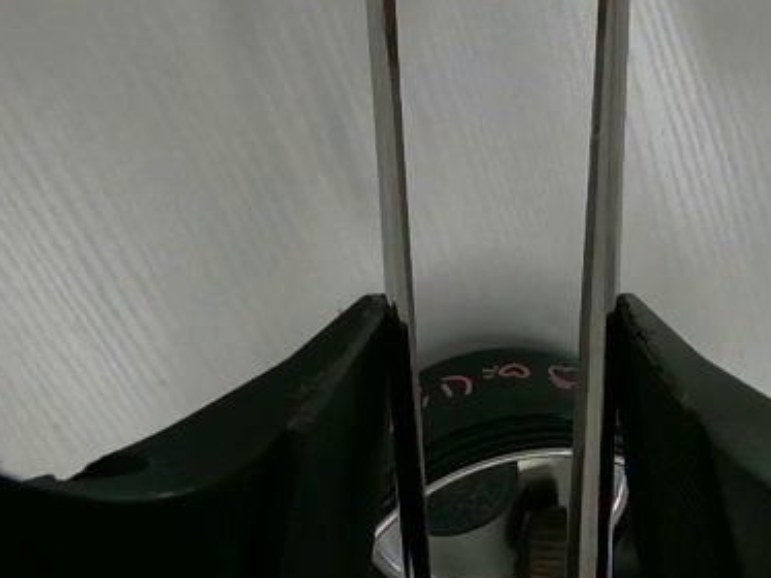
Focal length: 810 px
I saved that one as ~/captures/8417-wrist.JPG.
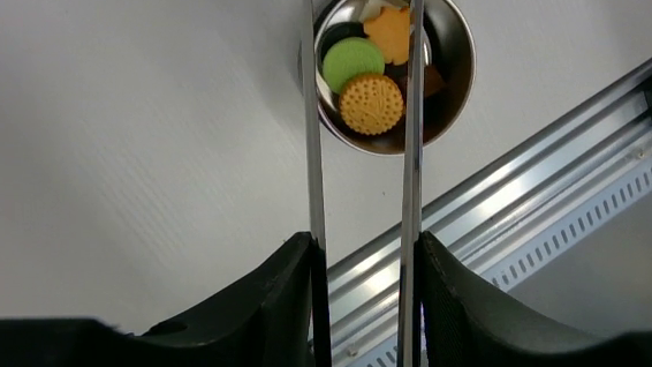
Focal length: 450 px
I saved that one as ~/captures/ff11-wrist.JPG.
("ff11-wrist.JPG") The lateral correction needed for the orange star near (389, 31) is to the right.
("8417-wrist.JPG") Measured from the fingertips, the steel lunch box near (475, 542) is 17.5 centimeters away.
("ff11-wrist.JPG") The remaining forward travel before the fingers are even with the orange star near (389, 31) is 20.8 centimeters.
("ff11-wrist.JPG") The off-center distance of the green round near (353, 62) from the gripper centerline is 0.8 centimeters to the left.
